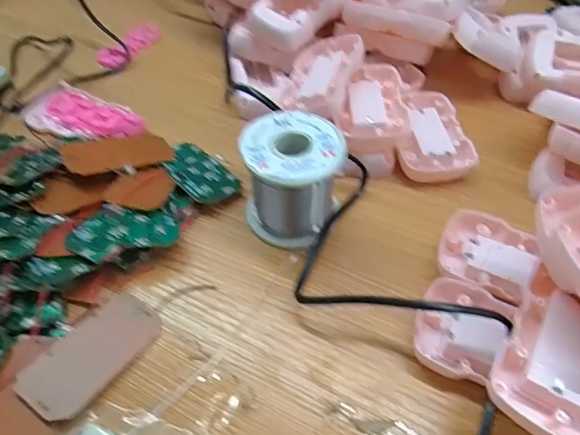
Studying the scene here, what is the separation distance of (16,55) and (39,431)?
37.9 centimetres

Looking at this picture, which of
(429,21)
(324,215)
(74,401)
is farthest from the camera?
(429,21)

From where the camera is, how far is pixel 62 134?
380mm

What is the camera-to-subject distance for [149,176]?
332 mm

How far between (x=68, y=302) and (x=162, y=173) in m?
0.109

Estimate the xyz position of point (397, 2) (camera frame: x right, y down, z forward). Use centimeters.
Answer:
(9.2, -18.3, 39.9)

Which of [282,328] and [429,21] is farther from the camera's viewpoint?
[429,21]

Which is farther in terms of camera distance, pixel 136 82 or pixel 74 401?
pixel 136 82

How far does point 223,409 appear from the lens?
0.795 feet

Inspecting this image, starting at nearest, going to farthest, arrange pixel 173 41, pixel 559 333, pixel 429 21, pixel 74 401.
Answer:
pixel 559 333
pixel 74 401
pixel 429 21
pixel 173 41

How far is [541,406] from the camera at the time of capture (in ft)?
0.664

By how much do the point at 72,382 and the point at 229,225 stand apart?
13.3cm

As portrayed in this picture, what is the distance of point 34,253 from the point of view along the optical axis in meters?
0.281

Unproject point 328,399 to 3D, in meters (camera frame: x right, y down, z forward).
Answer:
(0.020, 0.096, 0.246)

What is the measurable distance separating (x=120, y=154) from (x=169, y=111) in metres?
0.296

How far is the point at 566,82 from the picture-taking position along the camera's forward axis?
1.185 ft

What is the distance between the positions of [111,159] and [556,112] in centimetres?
31.2

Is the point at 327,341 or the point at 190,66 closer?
the point at 327,341

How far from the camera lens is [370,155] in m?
0.335

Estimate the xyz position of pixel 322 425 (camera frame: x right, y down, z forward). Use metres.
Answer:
(0.017, 0.105, 0.237)

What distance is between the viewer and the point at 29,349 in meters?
0.253

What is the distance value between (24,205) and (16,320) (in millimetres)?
79

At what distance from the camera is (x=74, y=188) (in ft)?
1.077
